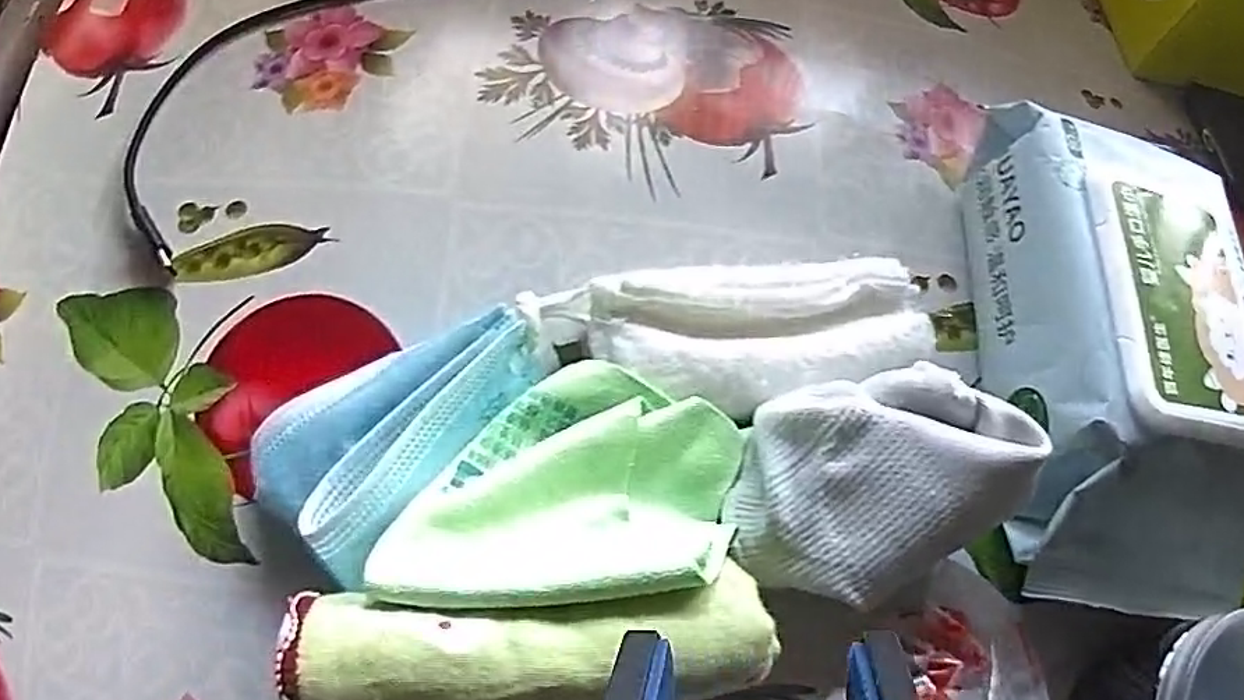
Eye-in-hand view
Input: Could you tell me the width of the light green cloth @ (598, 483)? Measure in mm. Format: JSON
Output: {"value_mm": 85}
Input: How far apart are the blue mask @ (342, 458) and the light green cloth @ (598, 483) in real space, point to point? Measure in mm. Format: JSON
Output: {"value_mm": 68}
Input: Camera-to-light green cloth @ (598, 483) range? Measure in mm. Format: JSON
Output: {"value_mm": 222}
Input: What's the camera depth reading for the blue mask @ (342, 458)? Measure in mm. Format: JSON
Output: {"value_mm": 202}
